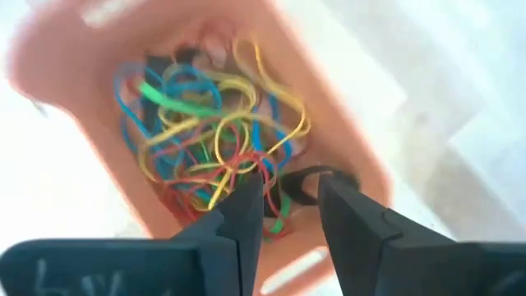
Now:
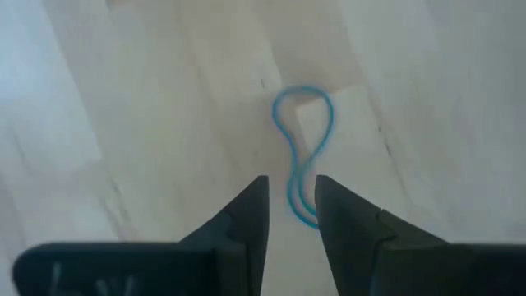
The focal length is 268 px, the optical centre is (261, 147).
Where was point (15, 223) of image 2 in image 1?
out of view
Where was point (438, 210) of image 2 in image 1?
out of view
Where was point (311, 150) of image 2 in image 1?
out of view
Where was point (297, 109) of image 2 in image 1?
out of view
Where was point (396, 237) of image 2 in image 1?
on the gripper
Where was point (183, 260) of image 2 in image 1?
on the gripper
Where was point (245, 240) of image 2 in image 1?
on the gripper
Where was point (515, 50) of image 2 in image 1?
out of view
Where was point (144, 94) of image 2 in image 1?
out of view
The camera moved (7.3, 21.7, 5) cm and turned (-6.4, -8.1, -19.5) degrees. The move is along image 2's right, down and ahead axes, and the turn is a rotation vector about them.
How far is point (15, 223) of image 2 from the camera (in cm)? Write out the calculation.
Match in image 1: out of view, so can't triangulate
Estimated depth ≈ 21.3 cm
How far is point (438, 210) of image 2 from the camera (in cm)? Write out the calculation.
Match in image 1: out of view, so can't triangulate
Estimated depth ≈ 16.0 cm
